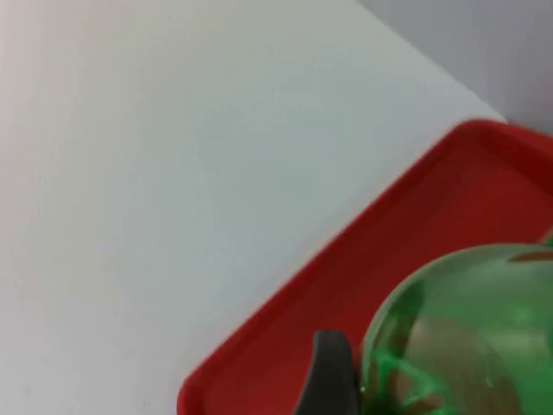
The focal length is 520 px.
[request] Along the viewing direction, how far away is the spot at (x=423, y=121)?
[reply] 47.4 cm
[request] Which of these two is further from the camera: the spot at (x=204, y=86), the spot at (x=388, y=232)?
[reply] The spot at (x=204, y=86)
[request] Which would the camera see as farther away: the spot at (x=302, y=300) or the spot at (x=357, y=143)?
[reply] The spot at (x=357, y=143)
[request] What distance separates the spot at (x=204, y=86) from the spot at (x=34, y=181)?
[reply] 17.4 cm
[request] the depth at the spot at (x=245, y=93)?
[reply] 49.6 cm
